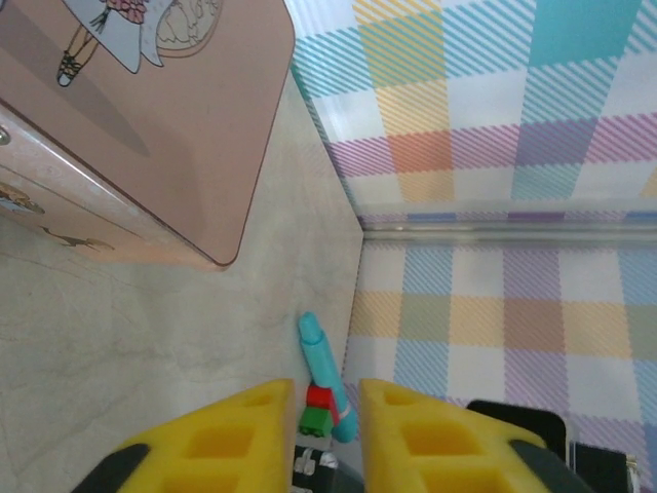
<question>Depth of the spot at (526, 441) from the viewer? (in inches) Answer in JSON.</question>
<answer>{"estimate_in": 2.5}</answer>
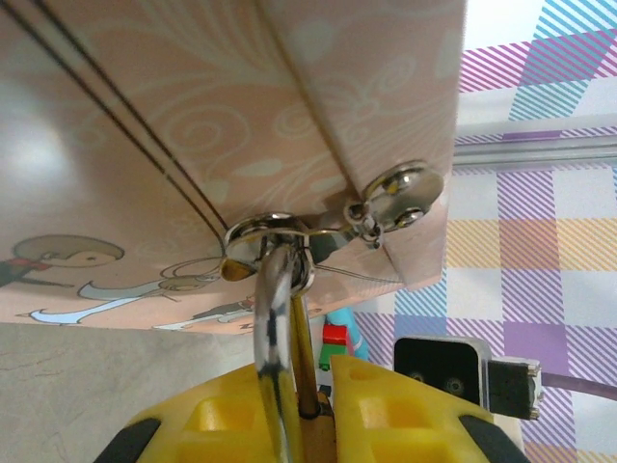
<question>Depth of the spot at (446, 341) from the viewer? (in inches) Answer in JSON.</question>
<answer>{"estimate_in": 7.0}</answer>
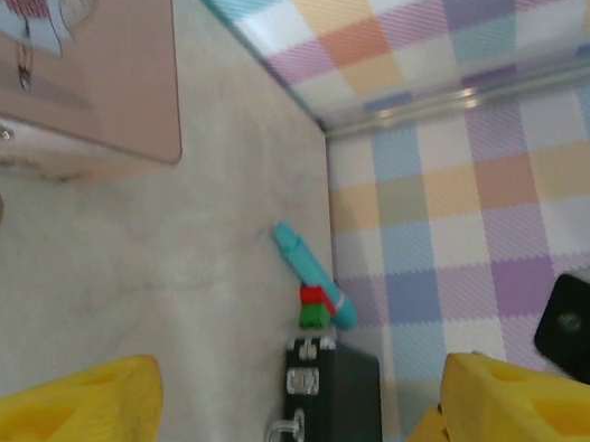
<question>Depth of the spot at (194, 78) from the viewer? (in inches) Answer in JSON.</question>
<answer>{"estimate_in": 18.6}</answer>
